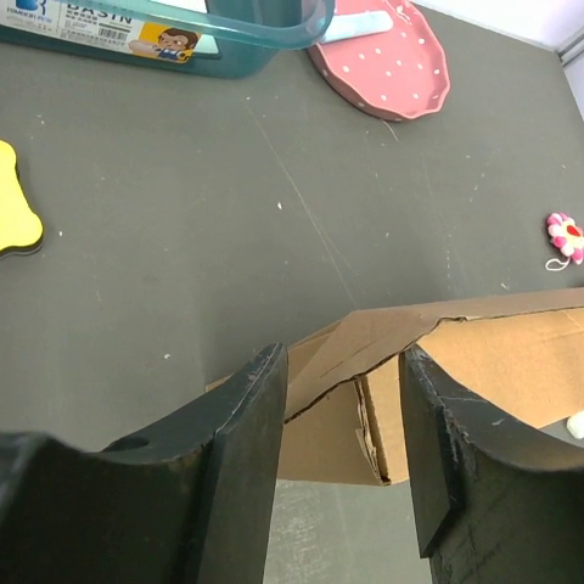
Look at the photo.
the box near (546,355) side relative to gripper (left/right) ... right
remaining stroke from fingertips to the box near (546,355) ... 5 cm
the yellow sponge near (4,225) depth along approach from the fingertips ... 13 cm
